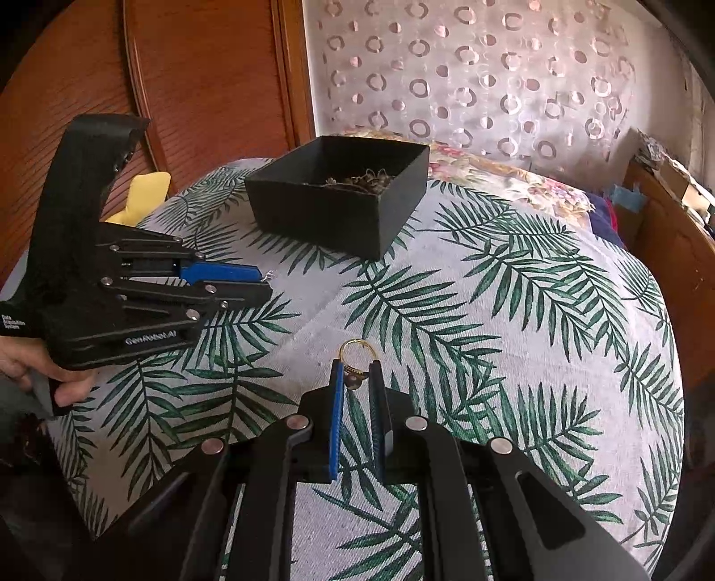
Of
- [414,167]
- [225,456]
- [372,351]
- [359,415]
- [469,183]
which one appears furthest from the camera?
[469,183]

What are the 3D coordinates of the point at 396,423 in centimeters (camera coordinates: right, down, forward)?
(1.2, 3.7, 7.7)

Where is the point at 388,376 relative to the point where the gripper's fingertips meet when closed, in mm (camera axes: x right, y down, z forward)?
(17, 4, 17)

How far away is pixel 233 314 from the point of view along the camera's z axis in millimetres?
183

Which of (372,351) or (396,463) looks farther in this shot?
(372,351)

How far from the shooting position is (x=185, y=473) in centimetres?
5.0

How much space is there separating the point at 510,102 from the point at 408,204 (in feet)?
6.08

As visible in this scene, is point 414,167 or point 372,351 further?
point 414,167

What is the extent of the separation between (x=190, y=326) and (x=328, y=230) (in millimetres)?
127

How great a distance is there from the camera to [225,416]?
13.4cm

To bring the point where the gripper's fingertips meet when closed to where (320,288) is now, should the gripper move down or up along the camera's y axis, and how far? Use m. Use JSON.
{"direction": "up", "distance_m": 0.046}

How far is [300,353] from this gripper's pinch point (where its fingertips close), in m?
0.05

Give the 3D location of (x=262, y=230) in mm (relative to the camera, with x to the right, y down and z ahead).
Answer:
(-89, -68, 245)

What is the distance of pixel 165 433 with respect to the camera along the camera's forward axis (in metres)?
0.12

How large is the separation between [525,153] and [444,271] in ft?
6.38

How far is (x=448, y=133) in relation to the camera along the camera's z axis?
161.6 centimetres

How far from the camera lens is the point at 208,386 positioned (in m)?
0.15

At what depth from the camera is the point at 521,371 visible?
0.14 m

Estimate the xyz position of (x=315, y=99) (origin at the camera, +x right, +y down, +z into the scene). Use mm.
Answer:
(-333, -1673, 1818)

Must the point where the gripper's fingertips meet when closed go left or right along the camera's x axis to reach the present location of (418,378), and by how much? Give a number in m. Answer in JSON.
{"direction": "right", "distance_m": 0.033}

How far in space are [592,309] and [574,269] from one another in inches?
1.82

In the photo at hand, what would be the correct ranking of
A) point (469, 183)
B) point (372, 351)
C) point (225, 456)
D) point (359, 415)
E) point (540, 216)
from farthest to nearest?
point (469, 183) → point (540, 216) → point (372, 351) → point (359, 415) → point (225, 456)

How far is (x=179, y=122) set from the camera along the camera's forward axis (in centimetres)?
64.4

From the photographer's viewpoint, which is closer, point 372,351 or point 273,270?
point 372,351

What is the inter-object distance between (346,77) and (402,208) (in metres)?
2.13

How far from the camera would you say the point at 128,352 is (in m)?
0.08

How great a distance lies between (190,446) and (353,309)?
0.13 metres
